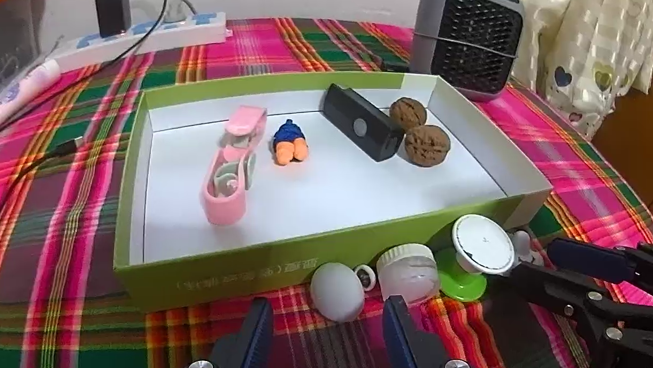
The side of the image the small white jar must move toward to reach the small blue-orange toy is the left.
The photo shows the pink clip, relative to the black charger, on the right.
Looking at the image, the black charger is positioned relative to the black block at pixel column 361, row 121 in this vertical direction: up.
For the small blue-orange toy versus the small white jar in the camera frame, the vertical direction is up.
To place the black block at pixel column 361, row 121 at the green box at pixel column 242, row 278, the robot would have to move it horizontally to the left in the image.
